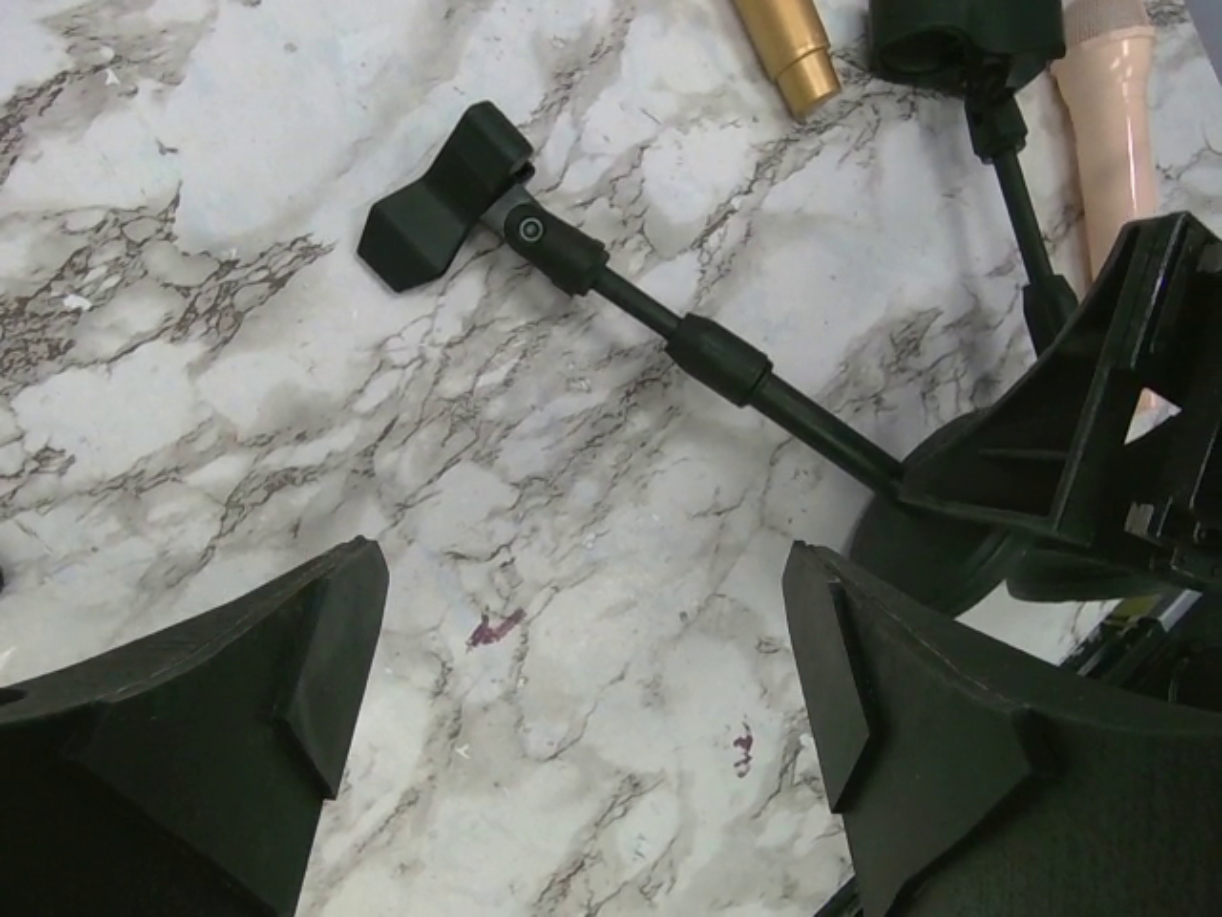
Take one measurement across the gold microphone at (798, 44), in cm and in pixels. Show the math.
Real size ~ 3.2 cm
Opposite edges: (761, 62), (825, 32)
Size in pixels = sqrt((825 - 761)**2 + (62 - 32)**2) = 71 px
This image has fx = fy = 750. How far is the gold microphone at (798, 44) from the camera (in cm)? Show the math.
Depth = focal length * real size / size in pixels = 750 * 3.2 / 71 = 33.8 cm
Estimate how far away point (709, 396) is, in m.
0.354
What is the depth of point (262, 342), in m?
0.290
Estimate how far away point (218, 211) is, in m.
0.288
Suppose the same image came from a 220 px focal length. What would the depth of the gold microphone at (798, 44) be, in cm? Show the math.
Depth = focal length * real size / size in pixels = 220 * 3.2 / 71 = 9.9 cm
